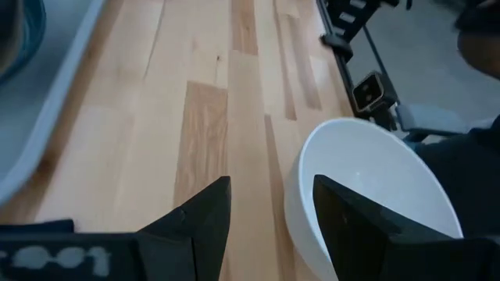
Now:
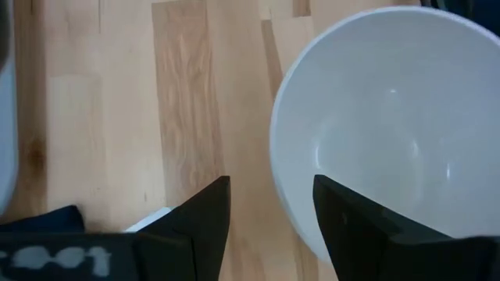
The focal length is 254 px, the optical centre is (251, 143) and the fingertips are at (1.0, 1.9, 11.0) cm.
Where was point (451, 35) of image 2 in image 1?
[391, 147]
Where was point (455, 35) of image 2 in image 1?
[393, 148]
